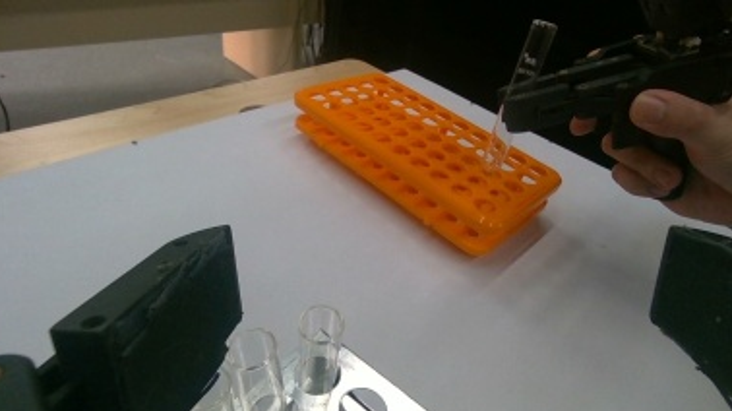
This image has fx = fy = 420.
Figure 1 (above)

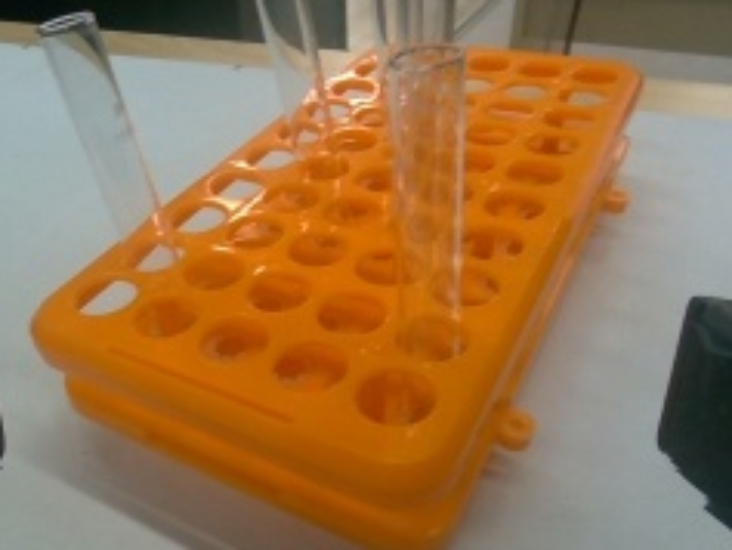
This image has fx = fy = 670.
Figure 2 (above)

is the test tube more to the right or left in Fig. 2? Left
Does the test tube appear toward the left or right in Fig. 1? Right
